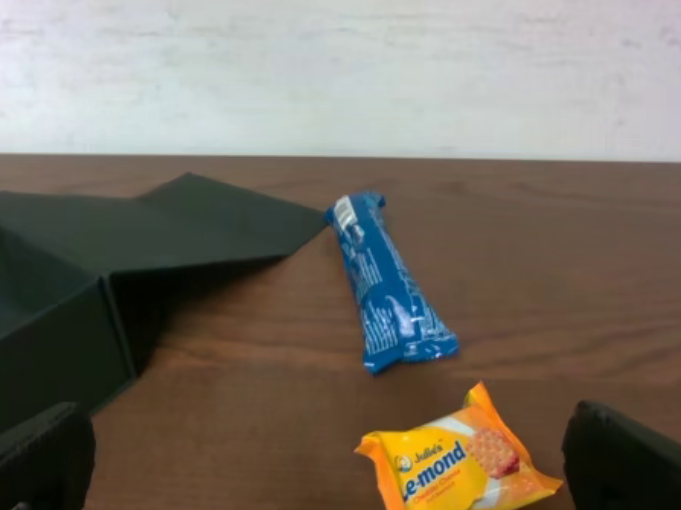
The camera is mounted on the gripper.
Where along the depth axis is the spot at pixel (183, 367), counting from the camera?
31.1 centimeters.
What depth would a depth sensor at the camera report for the spot at pixel (381, 230)?
37.3 centimeters.
The spot at pixel (8, 404) or the spot at pixel (569, 452): which one is farther away from the camera?
The spot at pixel (8, 404).
Checking: how far is the spot at pixel (47, 216) from my camera right now?
32.8 centimeters.
Which is further off, the spot at pixel (463, 219) or the spot at pixel (469, 446)?
The spot at pixel (463, 219).
how far apart the spot at pixel (463, 219) and the spot at pixel (8, 404)
38.5 centimeters.
How far apart, point to point, are the spot at pixel (569, 452) and the spot at pixel (381, 230)?
28.4 centimeters.
